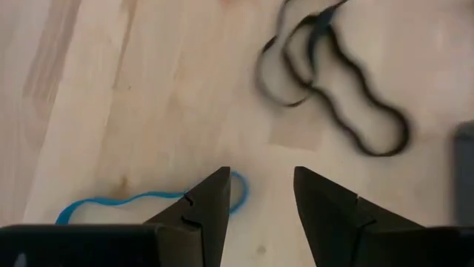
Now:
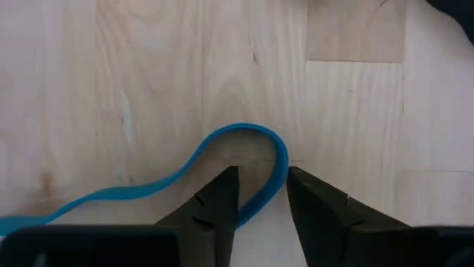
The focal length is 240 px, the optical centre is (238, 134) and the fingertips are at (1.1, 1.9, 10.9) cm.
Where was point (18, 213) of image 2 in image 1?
[106, 195]
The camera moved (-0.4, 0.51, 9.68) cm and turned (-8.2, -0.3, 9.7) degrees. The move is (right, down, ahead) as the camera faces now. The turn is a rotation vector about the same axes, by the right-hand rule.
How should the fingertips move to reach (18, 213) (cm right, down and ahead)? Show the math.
Match in image 1: (106, 195)
Lens distortion: small
With the camera's turn undone = (106, 195) rotated by (8.2, 0.3, -9.7) degrees = (121, 180)
Shift in x = 121 - 18 = 103 px
Pixels from centre = 121 - 238 = -117 px
Depth = (focal length * move right - pixels from centre * move ahead) / shift = (240 * (-0.4) - (-117) * 9.68) / 103 = (-96 - (-1132.56)) / 103 = 1036.56 / 103 = 10.1 cm
Right of the camera = (x - centre x) * depth / focal length = (18 - 238) * 10.1 / 240 = -9.3 cm
Down from the camera = (y - centre y) * depth / focal length = (213 - 134) * 10.1 / 240 = 3.3 cm
From the fingertips = (right, down, depth) - fingertips = (-9.3, 3.3, 10.1) - (1.1, 1.9, 10.9) = (-10.4, 1.4, -0.8) cm
Between the fingers? no
